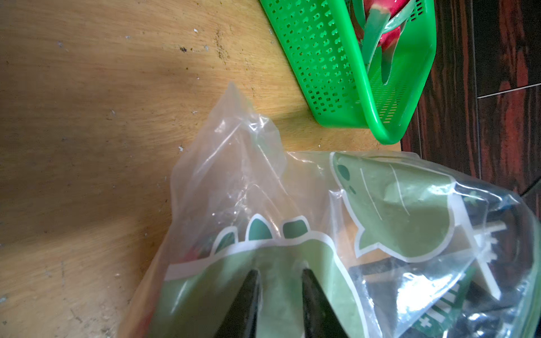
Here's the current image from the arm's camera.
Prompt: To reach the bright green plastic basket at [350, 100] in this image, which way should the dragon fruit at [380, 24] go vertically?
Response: down

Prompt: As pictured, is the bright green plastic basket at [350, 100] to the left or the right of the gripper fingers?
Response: right

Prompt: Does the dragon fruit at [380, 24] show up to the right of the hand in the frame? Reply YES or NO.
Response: YES

